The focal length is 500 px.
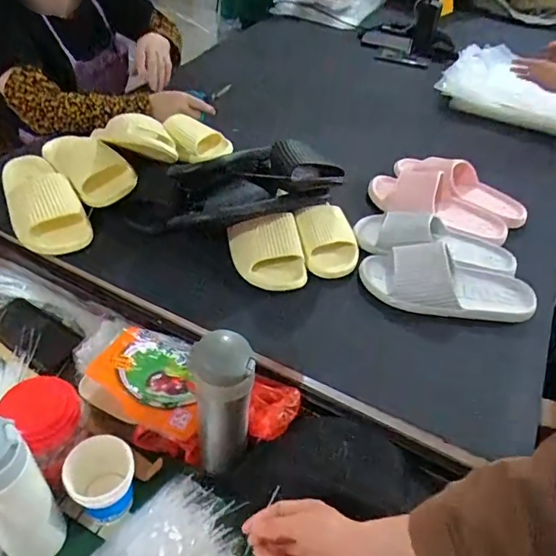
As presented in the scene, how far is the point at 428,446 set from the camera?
616 mm

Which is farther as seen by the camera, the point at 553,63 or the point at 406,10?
the point at 406,10

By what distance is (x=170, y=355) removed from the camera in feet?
2.230

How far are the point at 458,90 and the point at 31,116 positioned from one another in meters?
1.023

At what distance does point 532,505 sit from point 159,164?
2.489 ft

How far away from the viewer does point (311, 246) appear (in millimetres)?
811

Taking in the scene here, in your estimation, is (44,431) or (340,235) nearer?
(44,431)

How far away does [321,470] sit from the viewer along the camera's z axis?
0.629 metres

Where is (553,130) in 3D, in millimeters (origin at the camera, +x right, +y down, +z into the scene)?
(733, -393, 1320)

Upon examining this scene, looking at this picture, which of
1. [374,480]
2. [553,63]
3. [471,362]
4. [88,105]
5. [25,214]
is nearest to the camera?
[374,480]

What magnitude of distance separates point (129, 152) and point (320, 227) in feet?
1.221

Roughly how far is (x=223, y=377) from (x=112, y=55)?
3.577 feet

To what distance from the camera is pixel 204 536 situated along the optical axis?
1.875 feet

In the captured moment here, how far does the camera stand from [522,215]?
3.100 feet

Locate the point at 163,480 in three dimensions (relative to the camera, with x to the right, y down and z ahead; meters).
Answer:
(-0.151, 0.268, 0.657)

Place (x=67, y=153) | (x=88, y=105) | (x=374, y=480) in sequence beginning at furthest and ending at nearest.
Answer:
(x=88, y=105) → (x=67, y=153) → (x=374, y=480)

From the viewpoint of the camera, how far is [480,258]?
84.3 cm

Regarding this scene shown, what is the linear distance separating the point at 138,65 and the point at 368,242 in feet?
2.110

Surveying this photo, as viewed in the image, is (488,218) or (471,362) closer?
(471,362)

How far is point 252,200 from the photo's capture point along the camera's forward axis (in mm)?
811

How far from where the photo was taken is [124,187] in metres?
0.838

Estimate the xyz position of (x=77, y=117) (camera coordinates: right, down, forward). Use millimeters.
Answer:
(-419, -336, 1038)

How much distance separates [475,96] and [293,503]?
1.146 meters
